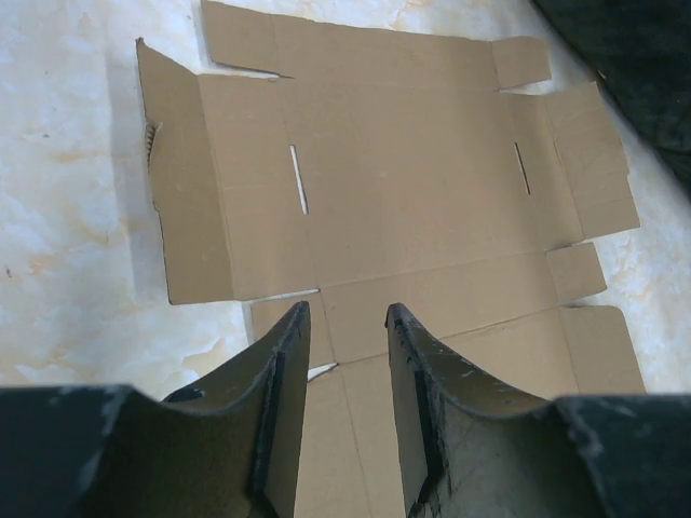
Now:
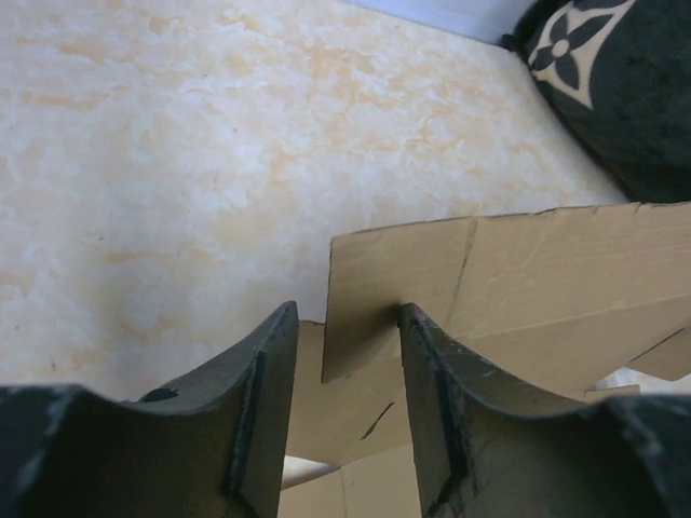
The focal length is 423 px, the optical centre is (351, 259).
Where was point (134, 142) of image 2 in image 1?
[71, 28]
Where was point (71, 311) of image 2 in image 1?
[22, 214]
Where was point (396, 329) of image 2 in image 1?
moved
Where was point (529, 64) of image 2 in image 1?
out of view
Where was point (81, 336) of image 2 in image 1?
[36, 240]
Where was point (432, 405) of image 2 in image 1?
on the gripper
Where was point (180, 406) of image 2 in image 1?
on the gripper
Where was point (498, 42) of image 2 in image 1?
out of view
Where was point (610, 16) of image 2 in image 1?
out of view
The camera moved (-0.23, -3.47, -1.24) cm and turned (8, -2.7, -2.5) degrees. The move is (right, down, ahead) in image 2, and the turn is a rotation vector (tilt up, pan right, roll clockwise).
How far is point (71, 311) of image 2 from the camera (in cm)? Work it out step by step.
In image 1: (22, 214)
Lens distortion: small
Without the rotation = (22, 214) rotated by (-8, 2.7, 2.5) degrees = (56, 260)
Parallax in y = 260 − 311 = -51 px
Pixels from centre = 260 − 259 = 1 px
Depth = (focal length × move down − pixels from centre × move ahead) ÷ parallax = (423 × (-3.47) − 1 × (-1.24)) ÷ (-51) = (-1467.81 − (-1.24)) ÷ (-51) = -1466.57 ÷ (-51) = 28.8 cm
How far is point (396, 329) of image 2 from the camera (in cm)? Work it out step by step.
In image 1: it moved, so can't triangulate
Depth by eye ≈ 17.3 cm
